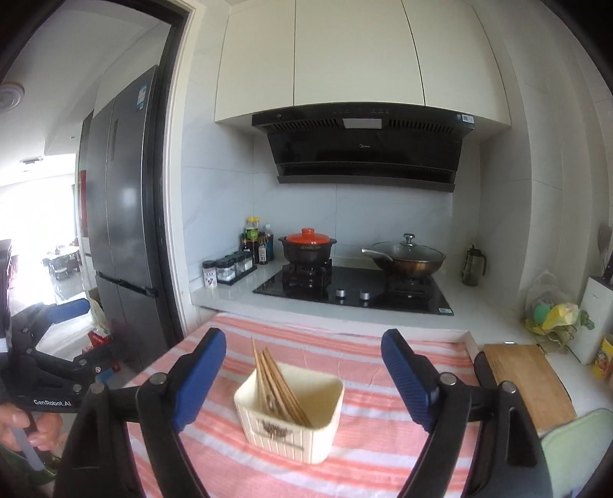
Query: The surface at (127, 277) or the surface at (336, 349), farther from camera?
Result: The surface at (127, 277).
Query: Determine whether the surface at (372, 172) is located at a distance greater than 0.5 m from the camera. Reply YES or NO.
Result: YES.
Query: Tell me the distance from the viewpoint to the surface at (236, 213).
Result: 1.178 m.
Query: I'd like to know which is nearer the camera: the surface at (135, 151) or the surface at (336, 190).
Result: The surface at (135, 151).
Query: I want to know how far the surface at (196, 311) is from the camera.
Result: 0.925 m.
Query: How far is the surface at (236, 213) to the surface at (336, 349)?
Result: 0.860 m.
